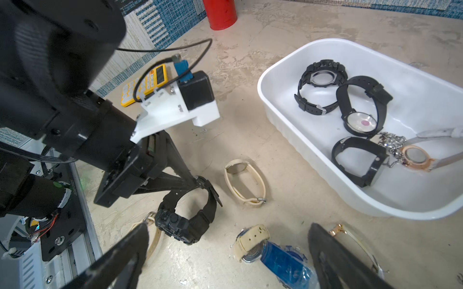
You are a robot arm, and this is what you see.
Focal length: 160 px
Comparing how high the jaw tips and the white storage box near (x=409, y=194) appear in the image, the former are lower.
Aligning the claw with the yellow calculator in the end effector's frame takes 20.2 centimetres to the left and 3.5 centimetres up.
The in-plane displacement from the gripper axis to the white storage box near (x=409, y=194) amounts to 21.5 centimetres to the right and 5.1 centimetres down.
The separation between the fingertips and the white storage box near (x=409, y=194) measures 23.8 centimetres.
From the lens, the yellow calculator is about 43.8 centimetres away.
